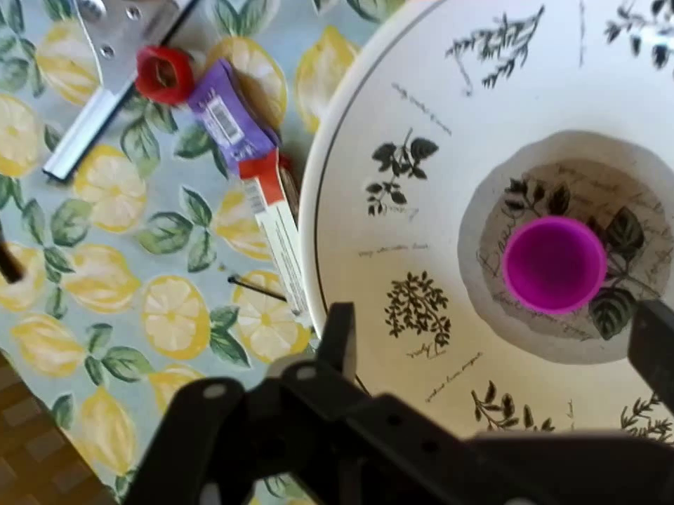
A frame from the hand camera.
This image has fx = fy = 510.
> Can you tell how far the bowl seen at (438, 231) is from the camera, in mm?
353 millimeters.
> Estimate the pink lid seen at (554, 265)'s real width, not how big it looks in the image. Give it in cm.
6.3 centimeters.
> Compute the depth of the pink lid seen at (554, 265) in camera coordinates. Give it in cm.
32.4 centimeters.
